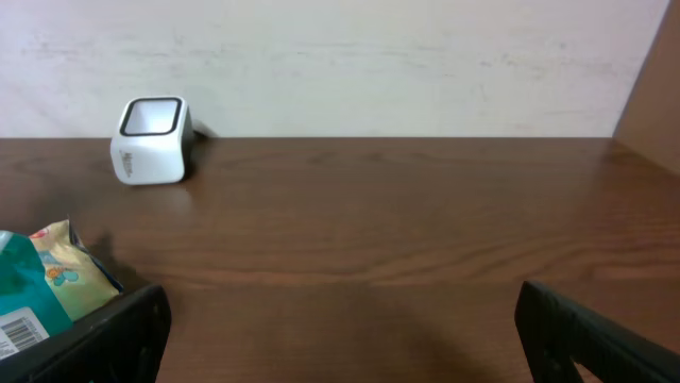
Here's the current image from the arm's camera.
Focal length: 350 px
Input: which direction should the gripper slide sideways so it gets farther from the yellow snack bag @ x=83, y=290? Return JSON.
Output: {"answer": "right"}
Input: Which lateral direction decreases the gripper's distance from the teal packet @ x=34, y=318? Return JSON.
Output: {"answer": "left"}
